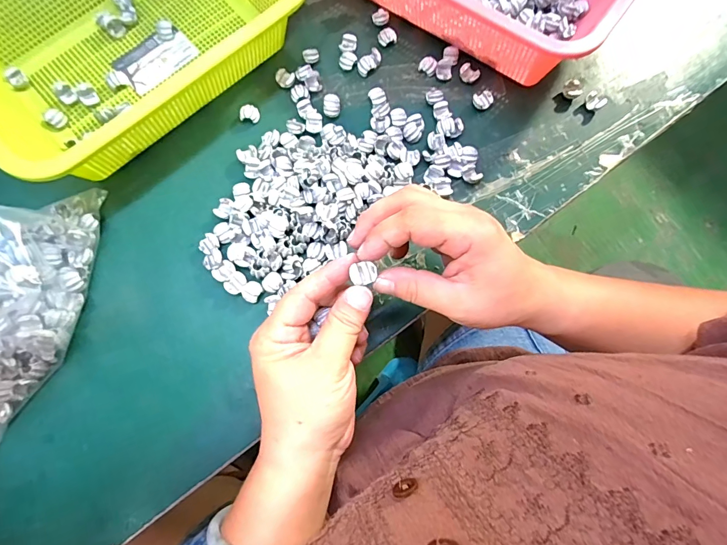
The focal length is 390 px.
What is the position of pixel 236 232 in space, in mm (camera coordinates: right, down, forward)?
(-104, -33, 319)

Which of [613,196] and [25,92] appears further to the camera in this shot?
[613,196]

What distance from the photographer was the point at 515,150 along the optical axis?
343 mm

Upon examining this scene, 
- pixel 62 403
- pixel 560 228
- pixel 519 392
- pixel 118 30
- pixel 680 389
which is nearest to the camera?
pixel 680 389

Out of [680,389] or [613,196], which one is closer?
[680,389]

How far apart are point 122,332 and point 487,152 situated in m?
0.34

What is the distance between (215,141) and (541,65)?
293 mm

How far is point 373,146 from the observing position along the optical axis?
33.7 cm

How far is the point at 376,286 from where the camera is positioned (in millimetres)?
238

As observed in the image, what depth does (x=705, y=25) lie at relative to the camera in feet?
1.38

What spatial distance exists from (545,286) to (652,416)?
90mm

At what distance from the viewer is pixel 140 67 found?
0.36m

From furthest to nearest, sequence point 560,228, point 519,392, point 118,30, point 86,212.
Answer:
point 560,228 > point 118,30 > point 86,212 > point 519,392

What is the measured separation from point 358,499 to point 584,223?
1.12 metres

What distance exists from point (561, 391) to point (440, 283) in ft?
0.27

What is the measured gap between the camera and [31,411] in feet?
0.95

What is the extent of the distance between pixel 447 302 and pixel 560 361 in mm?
70

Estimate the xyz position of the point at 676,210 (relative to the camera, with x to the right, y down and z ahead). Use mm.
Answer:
(889, -175, 1108)

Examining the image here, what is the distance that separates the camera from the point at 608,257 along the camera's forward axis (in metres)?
1.09

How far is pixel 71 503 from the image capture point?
0.909 feet

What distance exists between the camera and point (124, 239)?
327mm

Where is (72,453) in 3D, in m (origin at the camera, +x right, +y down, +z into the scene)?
(-0.212, 0.132, 0.285)

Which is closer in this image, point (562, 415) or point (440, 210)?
point (562, 415)
